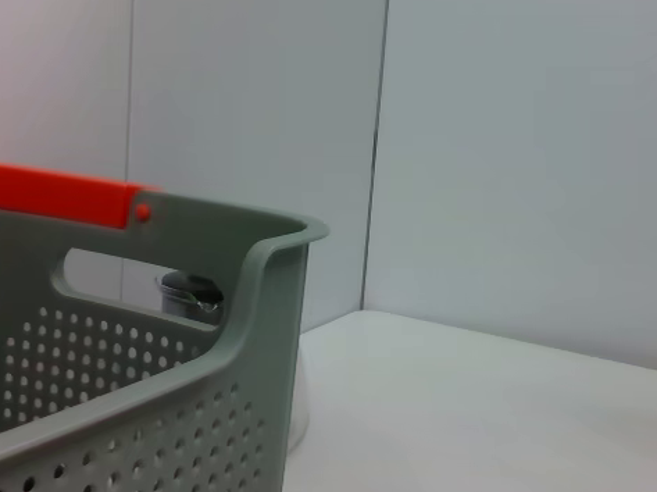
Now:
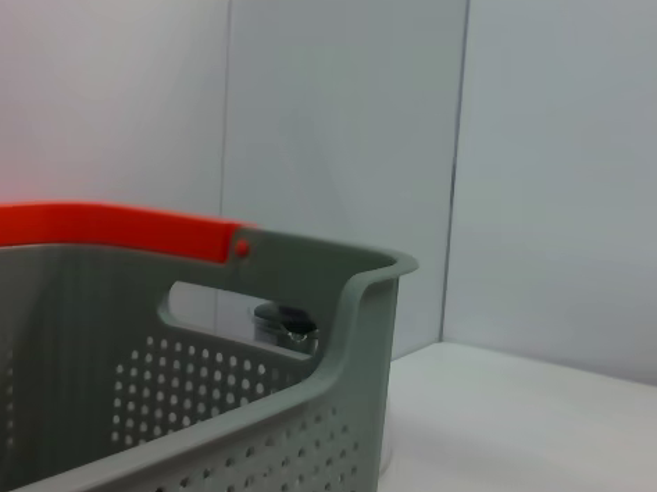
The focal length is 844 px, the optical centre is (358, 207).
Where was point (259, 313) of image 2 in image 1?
[166, 282]
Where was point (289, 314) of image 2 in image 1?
[198, 283]
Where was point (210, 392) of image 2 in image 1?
[109, 366]
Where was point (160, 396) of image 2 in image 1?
[55, 371]
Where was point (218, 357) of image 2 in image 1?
[118, 329]
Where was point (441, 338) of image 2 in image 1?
[361, 305]
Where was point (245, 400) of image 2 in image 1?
[146, 375]
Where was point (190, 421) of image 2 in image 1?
[88, 397]
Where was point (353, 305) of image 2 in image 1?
[256, 273]
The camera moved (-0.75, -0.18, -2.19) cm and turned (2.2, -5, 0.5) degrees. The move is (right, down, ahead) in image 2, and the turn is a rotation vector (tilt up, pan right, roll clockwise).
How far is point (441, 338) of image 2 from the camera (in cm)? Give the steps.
Match in image 1: (361, 305)
Lens distortion: small
Without the rotation = (361, 305) rotated by (-2.2, 5, -0.5) degrees = (436, 338)
Shift in x = 436 − 441 = -5 px, too small to triangulate
Depth by eye ≈ 97.5 cm
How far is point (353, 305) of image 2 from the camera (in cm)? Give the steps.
Match in image 1: (256, 273)
Lens distortion: small
Without the rotation = (256, 273) rotated by (-2.2, 5, -0.5) degrees = (331, 306)
Shift in x = 331 − 353 = -22 px
Pixels from centre = 331 − 358 = -27 px
Depth = (focal length × move right − pixels from centre × move ahead) ÷ shift = (844 × (-0.75) − (-27) × (-2.19)) ÷ (-22) = (-633 − 59.13) ÷ (-22) = -692.13 ÷ (-22) = 31.5 cm
